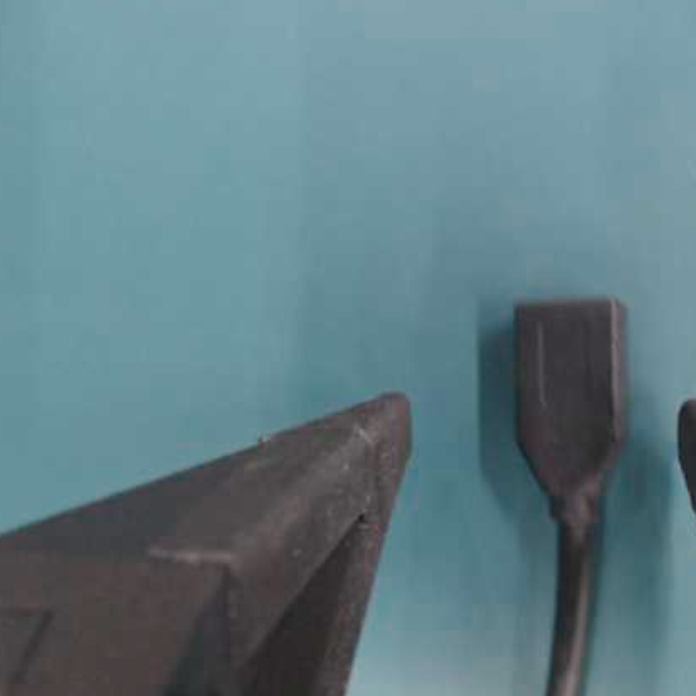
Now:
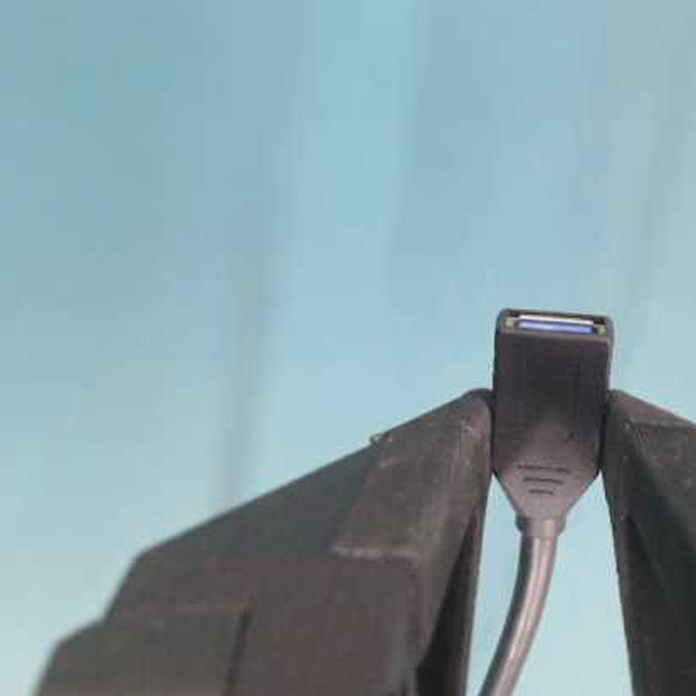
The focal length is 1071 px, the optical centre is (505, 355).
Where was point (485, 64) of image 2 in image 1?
[603, 39]
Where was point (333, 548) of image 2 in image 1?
on the gripper
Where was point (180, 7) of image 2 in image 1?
[200, 70]
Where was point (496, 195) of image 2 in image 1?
[660, 210]
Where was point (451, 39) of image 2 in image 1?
[550, 18]
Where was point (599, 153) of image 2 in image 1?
out of view
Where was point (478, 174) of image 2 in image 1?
[627, 186]
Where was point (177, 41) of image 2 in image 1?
[203, 112]
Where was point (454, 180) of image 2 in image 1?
[596, 203]
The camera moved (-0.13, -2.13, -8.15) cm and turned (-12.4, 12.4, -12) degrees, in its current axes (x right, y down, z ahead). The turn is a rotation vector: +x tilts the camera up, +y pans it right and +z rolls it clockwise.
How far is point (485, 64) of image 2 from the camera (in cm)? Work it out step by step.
Match in image 1: (603, 39)
Lens distortion: small
With the camera's turn undone = (603, 39) rotated by (12.4, -12.4, 12) degrees = (465, -226)
Disparity in y = -226 - 64 = -290 px
Pixels from centre = -226 - 355 = -581 px
Depth = (focal length · move down - pixels from centre · move ahead) / disparity = (1071 · (-2.13) - (-581) · (-8.15)) / (-290) = (-2281.23 - 4735.15) / (-290) = -7016.38 / (-290) = 24.2 cm
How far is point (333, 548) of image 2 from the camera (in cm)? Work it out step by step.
Match in image 1: it moves with the camera, so can't triangulate
Depth by eye ≈ 8.3 cm
